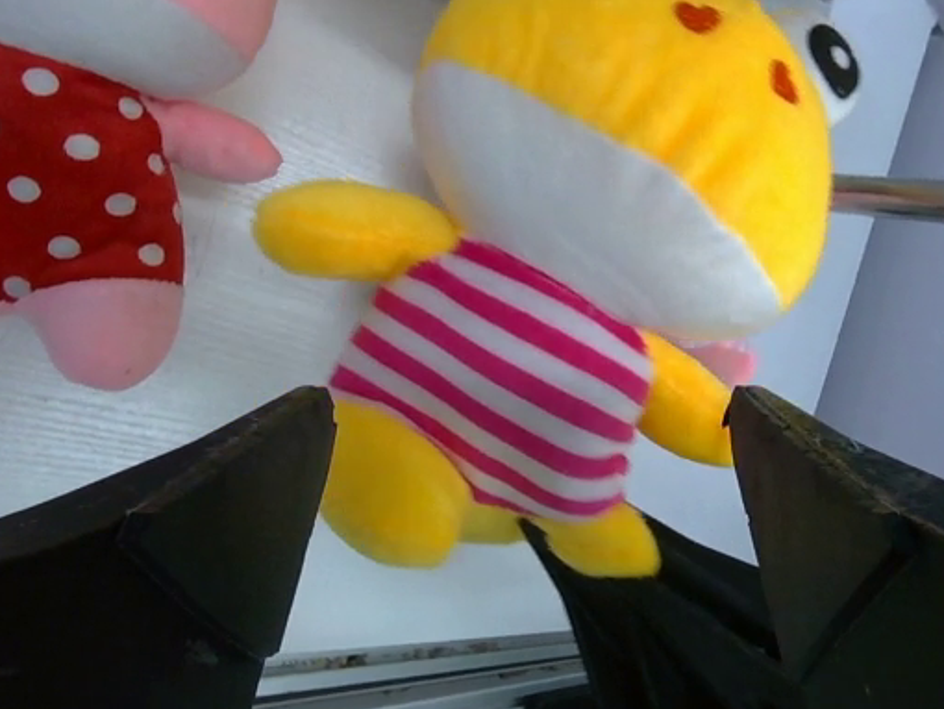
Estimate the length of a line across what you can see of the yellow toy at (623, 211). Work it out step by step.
Real size ≈ 18.8 cm
Opposite edges: (330, 523), (804, 21)
Apparent size = √((804 - 330)² + (523 - 21)²) = 690 px
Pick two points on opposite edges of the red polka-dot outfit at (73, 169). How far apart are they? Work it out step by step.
Real size ≈ 6.2 cm
Opposite edges: (73, 67), (73, 280)
Apparent size = 280 - 67 = 213 px
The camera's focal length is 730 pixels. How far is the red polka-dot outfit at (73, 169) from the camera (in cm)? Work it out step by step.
Depth = focal length · real size / apparent size = 730 · 6.2 / 213 = 21.2 cm
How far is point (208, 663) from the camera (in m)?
0.097
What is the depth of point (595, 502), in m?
0.189
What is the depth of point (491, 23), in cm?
16.9
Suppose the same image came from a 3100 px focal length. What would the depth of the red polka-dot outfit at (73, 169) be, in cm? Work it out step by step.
Depth = focal length · real size / apparent size = 3100 · 6.2 / 213 = 90.2 cm
